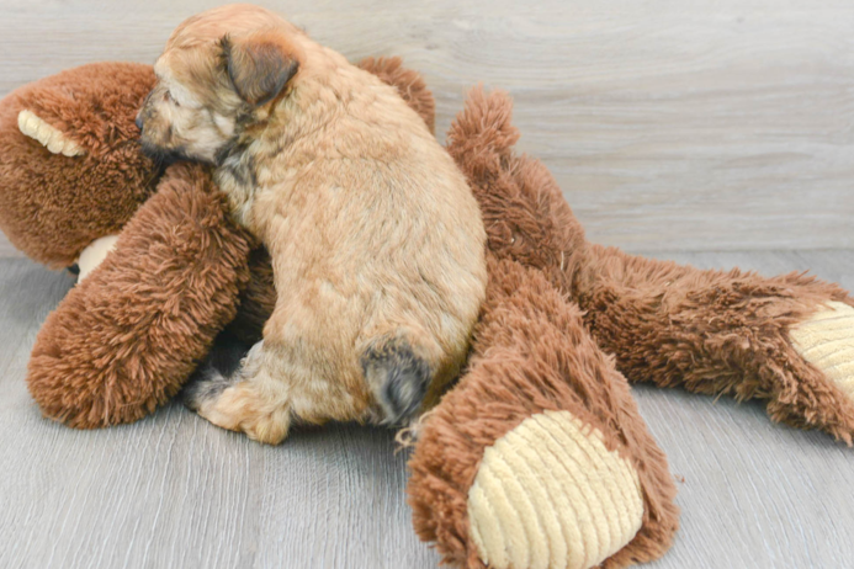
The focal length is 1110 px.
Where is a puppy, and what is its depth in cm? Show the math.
Pixel: (323, 223)
Edges: (238, 5), (404, 423)
Apparent size = sqrt((404 - 238)**2 + (423 - 5)**2) = 450 px
Physical size ~ 25.0 cm
Depth = focal length * physical size / apparent size = 1110 * 25.0 / 450 = 61.7 cm
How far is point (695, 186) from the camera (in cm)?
86.6
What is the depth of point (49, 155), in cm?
72.2
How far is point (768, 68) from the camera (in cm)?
83.4
